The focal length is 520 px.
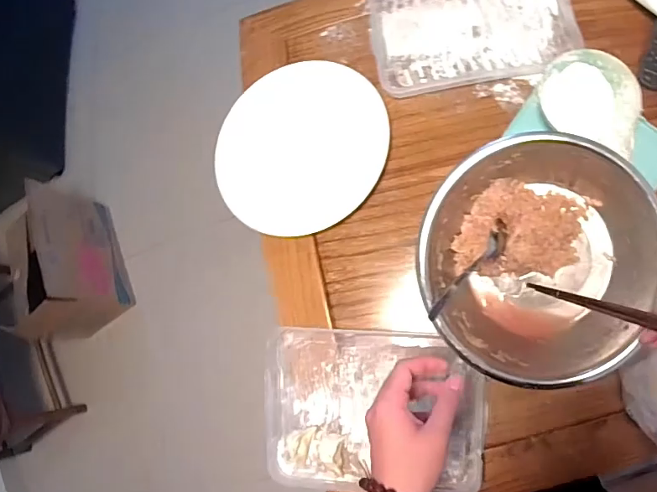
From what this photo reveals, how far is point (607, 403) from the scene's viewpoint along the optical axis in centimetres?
58.3

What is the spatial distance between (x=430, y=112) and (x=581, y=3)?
0.303 meters

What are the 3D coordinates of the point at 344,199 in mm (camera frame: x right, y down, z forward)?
(19, -58, 662)

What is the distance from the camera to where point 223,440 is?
155.0 cm

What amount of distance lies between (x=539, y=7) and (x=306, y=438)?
691 millimetres

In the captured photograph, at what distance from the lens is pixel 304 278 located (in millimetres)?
690

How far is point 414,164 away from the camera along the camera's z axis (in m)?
0.677

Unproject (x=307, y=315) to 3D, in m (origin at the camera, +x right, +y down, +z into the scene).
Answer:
(-0.029, 0.090, 0.686)

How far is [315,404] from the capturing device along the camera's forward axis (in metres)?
0.665

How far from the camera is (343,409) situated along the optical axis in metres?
0.652

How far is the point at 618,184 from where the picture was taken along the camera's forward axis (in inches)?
19.46

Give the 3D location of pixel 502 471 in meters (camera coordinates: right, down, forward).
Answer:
(0.208, 0.288, 0.582)

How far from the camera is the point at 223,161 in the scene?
71.0 centimetres

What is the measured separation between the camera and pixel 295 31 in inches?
29.08

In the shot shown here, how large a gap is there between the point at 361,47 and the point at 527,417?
56.4 cm

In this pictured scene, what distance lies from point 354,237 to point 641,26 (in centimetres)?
53.0
